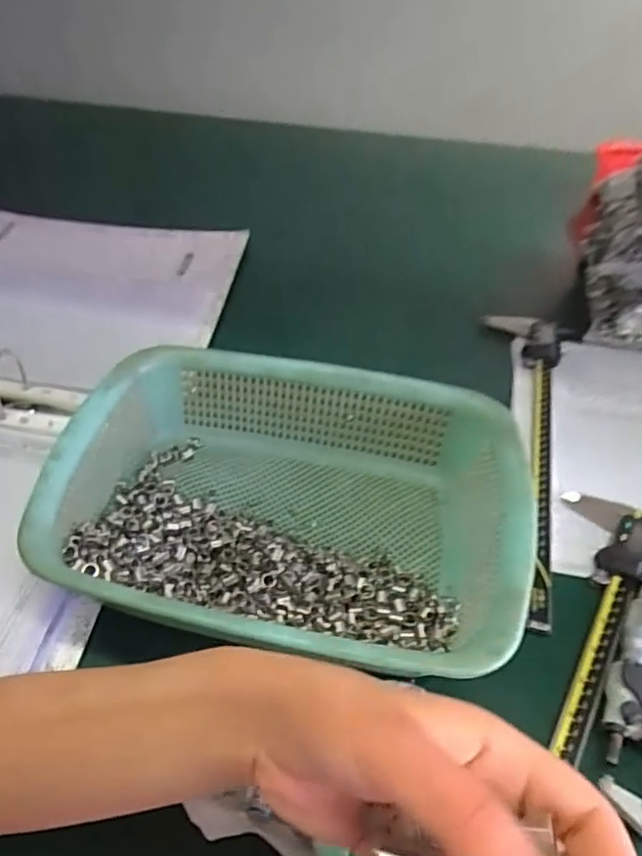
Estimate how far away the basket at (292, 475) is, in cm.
39.7
